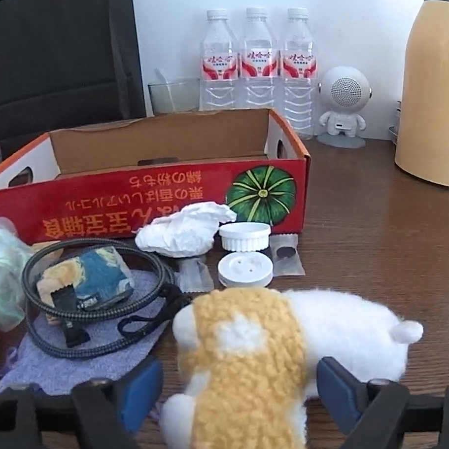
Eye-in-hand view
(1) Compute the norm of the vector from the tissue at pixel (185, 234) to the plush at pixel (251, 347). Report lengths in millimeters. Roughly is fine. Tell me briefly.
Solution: Straight line: 157 mm.
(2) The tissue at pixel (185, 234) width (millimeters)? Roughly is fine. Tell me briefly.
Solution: roughly 36 mm
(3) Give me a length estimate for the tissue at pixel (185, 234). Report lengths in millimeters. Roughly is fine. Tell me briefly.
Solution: About 74 mm, I think.
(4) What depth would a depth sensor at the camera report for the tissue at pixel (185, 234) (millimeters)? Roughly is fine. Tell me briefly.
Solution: It's about 267 mm away.
